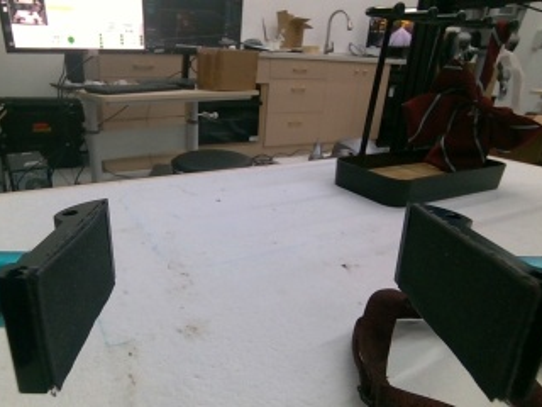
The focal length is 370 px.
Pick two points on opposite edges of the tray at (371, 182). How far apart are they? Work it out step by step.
Physical size ≈ 20.0 cm
Opposite edges: (336, 178), (500, 178)
Size in the image = 500 − 336 = 164 px
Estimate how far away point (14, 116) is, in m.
2.239
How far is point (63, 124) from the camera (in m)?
2.351
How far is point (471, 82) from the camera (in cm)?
43.6
